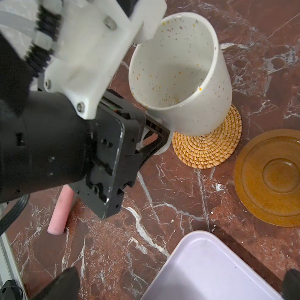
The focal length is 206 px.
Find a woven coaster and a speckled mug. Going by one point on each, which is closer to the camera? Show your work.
Woven coaster: pixel (209, 147), depth ≈ 29.5 cm
Speckled mug: pixel (178, 75), depth ≈ 25.3 cm
Depths: 25.3 < 29.5
Closer: speckled mug
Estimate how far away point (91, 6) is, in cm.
11.5
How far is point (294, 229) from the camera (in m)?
0.228
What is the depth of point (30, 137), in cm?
10.2
